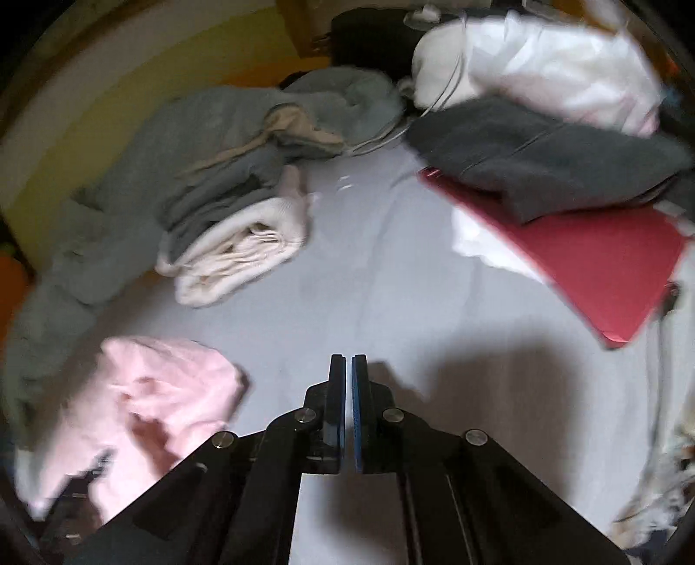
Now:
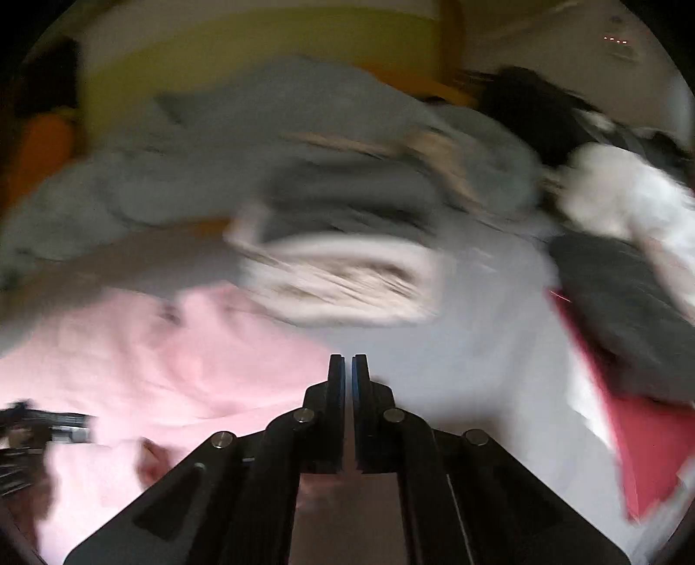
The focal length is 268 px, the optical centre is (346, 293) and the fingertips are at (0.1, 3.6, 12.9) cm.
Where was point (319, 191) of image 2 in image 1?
[189, 201]
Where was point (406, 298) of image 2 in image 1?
[275, 242]
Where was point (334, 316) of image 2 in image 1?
[238, 282]
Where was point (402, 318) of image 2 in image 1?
[280, 258]
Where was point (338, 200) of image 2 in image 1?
[201, 202]
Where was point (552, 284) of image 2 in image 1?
[422, 167]
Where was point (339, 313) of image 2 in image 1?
[240, 278]
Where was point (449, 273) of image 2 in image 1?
[313, 207]
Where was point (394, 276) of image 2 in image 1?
[260, 231]
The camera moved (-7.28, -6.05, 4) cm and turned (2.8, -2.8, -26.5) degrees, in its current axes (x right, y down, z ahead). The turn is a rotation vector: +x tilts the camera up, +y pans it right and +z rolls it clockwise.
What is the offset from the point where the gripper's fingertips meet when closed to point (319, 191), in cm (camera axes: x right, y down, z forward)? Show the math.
Same point in image 1: (189, 201)
Lens distortion: too large to triangulate
Depth by eye ≈ 19.5 cm
Right of the camera ≈ -2.1 cm
Down from the camera ≈ -7.9 cm
From the fingertips = (right, down, depth) - fingertips = (-2.1, -7.9, 19.5) - (0.1, 3.6, 12.9) = (-2.2, -11.5, 6.6) cm
If I closed now, would that point be between the fingertips? no
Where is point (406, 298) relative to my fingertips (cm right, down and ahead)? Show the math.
Same point in image 1: (275, 242)
Lens distortion: small
Without the rotation = (275, 242) rotated by (-2.8, 2.8, 26.5) degrees = (316, 233)
Parallax in x = 316 - 406 = -90 px
Pixels from centre = 316 - 346 = -30 px
Depth = (focal length · move right - pixels from centre · move ahead) / parallax = (268 · (-7.28) - (-30) · 4) / (-90) = (-1951.04 - (-120)) / (-90) = -1831.04 / (-90) = 20.3 cm
Right of the camera = (x - centre x) · depth / focal length = (406 - 346) · 20.3 / 268 = 4.5 cm
Down from the camera = (y - centre y) · depth / focal length = (298 - 293) · 20.3 / 268 = 0.4 cm
From the fingertips = (right, down, depth) - fingertips = (4.5, 0.4, 20.3) - (0.1, 3.6, 12.9) = (4.4, -3.2, 7.4) cm
If I closed now, would that point be between the fingertips? no
